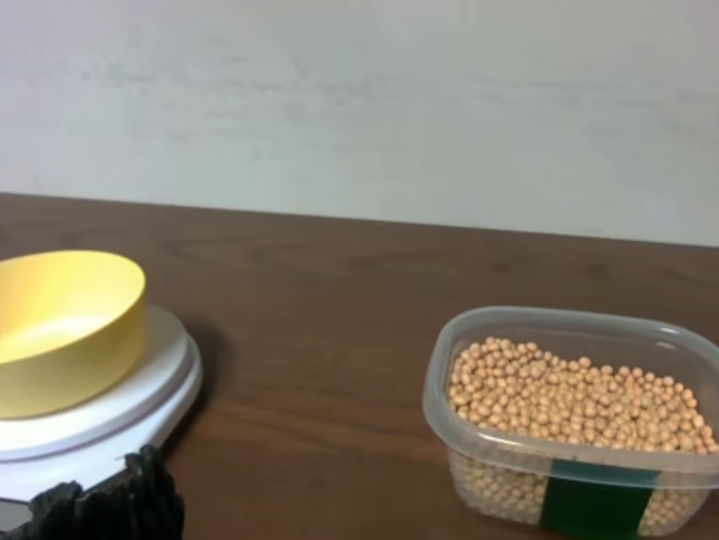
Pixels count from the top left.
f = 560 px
(1) In photo terms, if a rope tied to the yellow scoop @ <23, 332> is pulled rightwards, does the yellow scoop @ <23, 332> move away from the centre or toward the centre?
(A) toward the centre
(B) away from the centre
Solution: A
(2) If a hook dragged the yellow scoop @ <23, 332> horizontally until it reached the nearer side edge of the picture, would it move left or right?
(A) left
(B) right
Solution: A
